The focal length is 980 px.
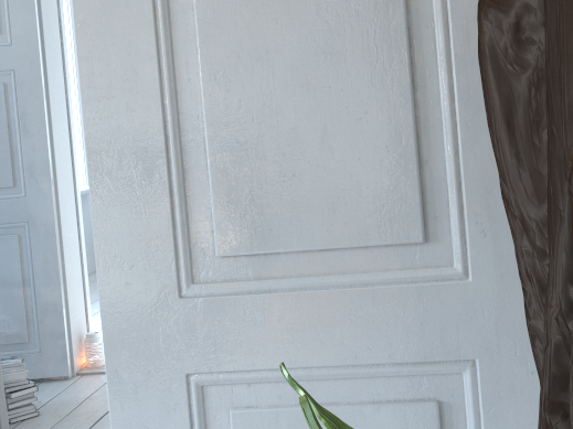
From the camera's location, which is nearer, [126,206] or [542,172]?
[542,172]

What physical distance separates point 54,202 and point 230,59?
11.2ft

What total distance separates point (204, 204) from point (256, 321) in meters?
0.19

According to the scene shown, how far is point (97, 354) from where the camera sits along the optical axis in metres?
4.87

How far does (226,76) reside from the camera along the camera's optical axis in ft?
4.59

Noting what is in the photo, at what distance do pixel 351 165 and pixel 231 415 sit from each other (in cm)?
41

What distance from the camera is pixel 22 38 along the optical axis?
15.0 ft

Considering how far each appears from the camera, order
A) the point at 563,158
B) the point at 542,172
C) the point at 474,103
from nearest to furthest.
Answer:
1. the point at 563,158
2. the point at 542,172
3. the point at 474,103

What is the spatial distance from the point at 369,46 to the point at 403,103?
0.09 m

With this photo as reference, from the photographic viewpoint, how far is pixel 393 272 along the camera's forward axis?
1.40 m

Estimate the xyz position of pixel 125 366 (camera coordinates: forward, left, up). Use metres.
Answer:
(1.47, 0.24, -0.22)

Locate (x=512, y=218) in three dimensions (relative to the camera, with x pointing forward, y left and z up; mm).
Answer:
(1073, -248, -5)

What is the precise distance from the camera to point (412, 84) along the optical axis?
137 cm

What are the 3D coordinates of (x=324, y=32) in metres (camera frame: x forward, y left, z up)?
(1.37, -0.05, 0.26)

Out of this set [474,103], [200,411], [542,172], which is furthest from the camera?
[200,411]

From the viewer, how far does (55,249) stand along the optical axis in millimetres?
4656

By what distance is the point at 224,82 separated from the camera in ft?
4.60

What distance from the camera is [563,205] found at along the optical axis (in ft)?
3.33

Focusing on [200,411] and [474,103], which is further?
[200,411]

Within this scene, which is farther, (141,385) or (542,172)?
(141,385)

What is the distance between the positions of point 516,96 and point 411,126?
12.5 inches

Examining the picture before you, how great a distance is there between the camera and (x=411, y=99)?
1367mm

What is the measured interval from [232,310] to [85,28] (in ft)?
1.53
